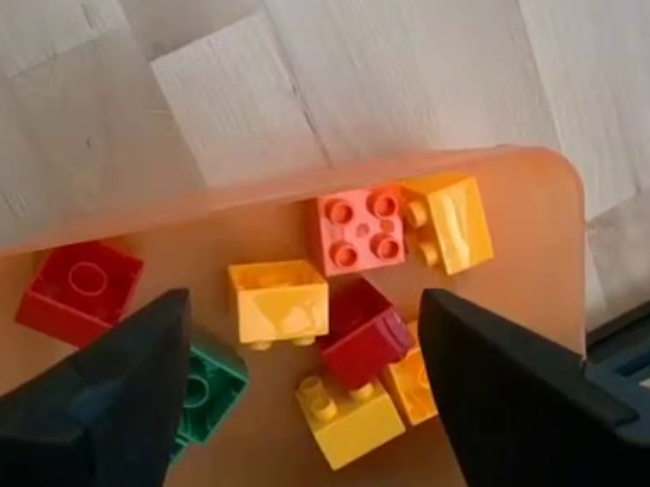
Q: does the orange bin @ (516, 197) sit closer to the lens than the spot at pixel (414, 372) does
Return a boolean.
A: true
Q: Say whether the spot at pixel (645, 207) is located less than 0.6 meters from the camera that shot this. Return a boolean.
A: true
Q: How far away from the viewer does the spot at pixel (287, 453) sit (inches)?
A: around 9.4 inches
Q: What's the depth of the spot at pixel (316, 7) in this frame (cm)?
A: around 20.2 centimeters
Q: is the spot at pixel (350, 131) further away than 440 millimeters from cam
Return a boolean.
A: false
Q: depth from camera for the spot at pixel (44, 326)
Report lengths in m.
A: around 0.176 meters
